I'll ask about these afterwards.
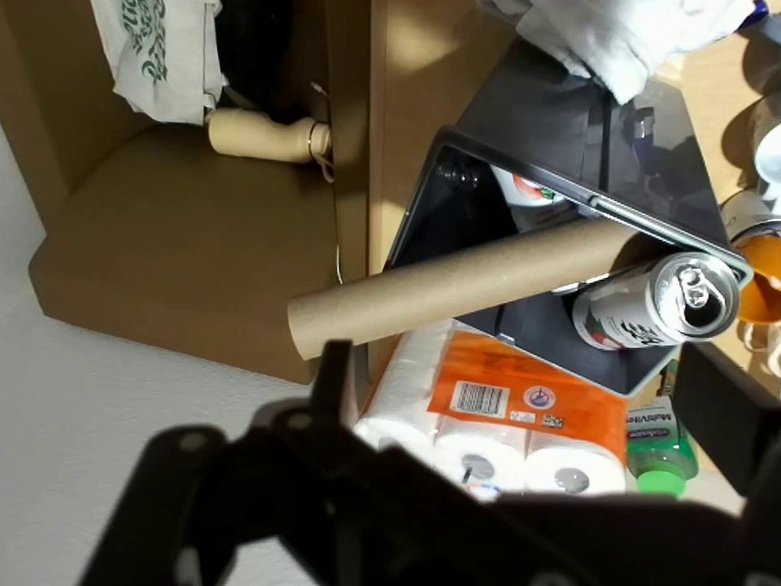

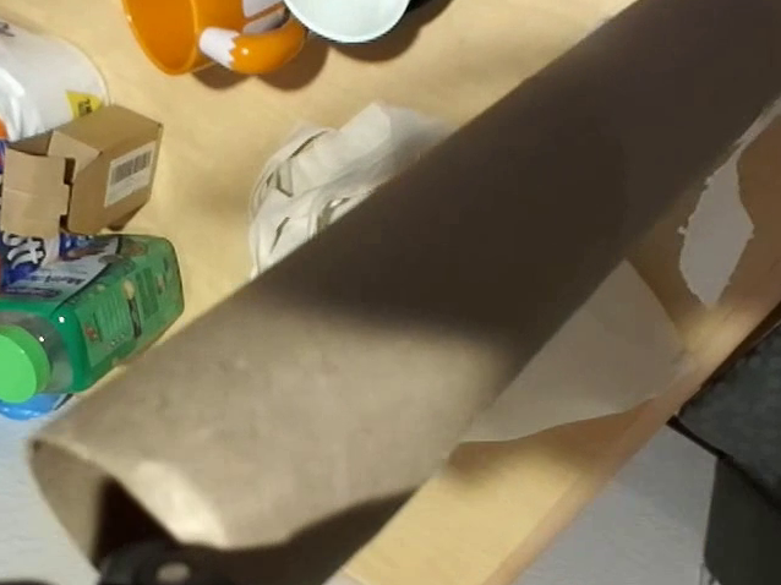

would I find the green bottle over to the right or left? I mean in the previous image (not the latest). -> right
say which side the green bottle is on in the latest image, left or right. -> left
